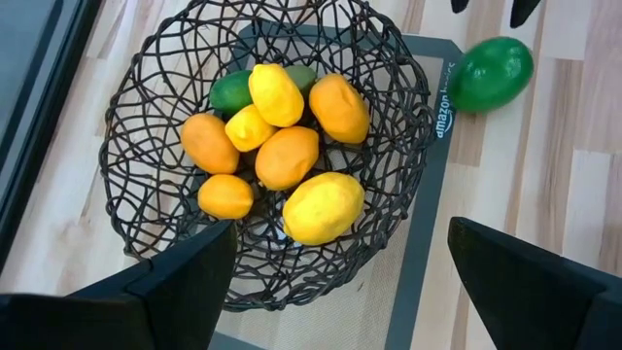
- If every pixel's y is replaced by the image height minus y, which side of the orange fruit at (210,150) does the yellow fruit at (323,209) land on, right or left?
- right
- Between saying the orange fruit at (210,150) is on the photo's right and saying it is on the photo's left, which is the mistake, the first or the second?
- the first
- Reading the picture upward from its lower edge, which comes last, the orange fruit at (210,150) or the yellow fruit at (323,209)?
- the orange fruit
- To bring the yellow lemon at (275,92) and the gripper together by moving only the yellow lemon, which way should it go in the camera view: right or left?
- right
